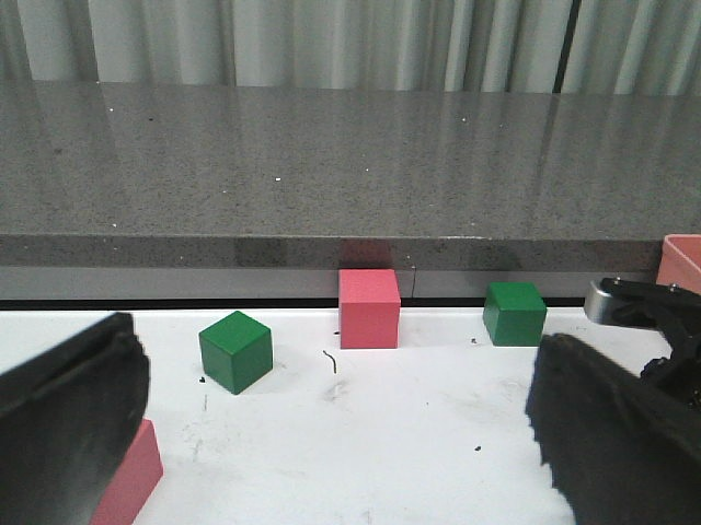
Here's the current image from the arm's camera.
the pink cube at pixel x=368, y=292 how wide
I need it in meters. Leave out the unit.
0.058
Find the distance between the pink cube at pixel x=368, y=292 and the camera. I need it in meters. Leave out the unit.
0.540
